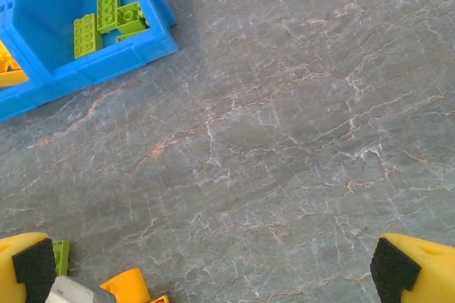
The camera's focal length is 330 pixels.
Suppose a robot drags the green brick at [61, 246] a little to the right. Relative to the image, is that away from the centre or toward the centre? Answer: toward the centre
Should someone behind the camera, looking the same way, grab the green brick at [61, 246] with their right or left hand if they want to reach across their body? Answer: right
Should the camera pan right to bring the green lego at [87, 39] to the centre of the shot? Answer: no
